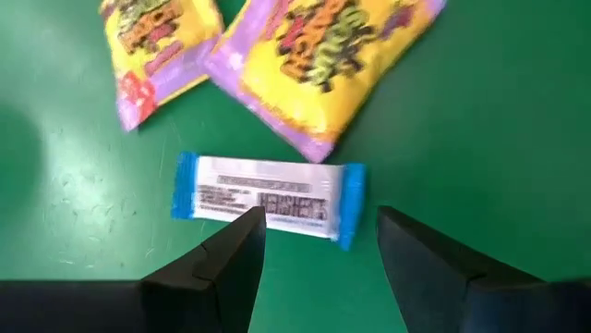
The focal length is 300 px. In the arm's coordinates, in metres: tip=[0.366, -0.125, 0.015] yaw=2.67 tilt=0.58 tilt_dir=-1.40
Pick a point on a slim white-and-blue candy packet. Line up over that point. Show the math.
Slim white-and-blue candy packet: pixel (310, 194)
Spot straight below the gripper: (334, 218)
Error right in the image ≈ -0.009 m
Error up in the image ≈ 0.010 m
Image right, in the arm's axes = (cos(yaw), sin(yaw)) = (cos(2.67), sin(2.67)) = (-0.891, 0.454)
Image up, in the arm's axes = (-sin(yaw), cos(yaw)) = (-0.454, -0.891)
Move = error right × image right + error up × image up = -0.009 × (-0.891, 0.454) + 0.010 × (-0.454, -0.891) = (0.003, -0.013) m
New position = tip + move = (0.366, -0.125) + (0.003, -0.013) = (0.369, -0.138) m
Distance to move = √(0.003² + (-0.013)²) = 0.013 m
Lined up before moving (within 0.02 m)? 0.013 < 0.02, so yes
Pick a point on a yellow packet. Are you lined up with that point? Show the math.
Yellow packet: pixel (162, 32)
Spot straight below the gripper: (334, 218)
Error right in the image ≈ -0.088 m
Error up in the image ≈ 0.095 m
Image right, in the arm's axes = (cos(yaw), sin(yaw)) = (cos(2.67), sin(2.67)) = (-0.891, 0.454)
Image up, in the arm's axes = (-sin(yaw), cos(yaw)) = (-0.454, -0.891)
Move = error right × image right + error up × image up = -0.088 × (-0.891, 0.454) + 0.095 × (-0.454, -0.891) = (0.035, -0.125) m
New position = tip + move = (0.366, -0.125) + (0.035, -0.125) = (0.401, -0.250) m
Distance to move = √(0.035² + (-0.125)²) = 0.130 m
Lined up (within 0.02 m)? 0.130 ≥ 0.02, so no
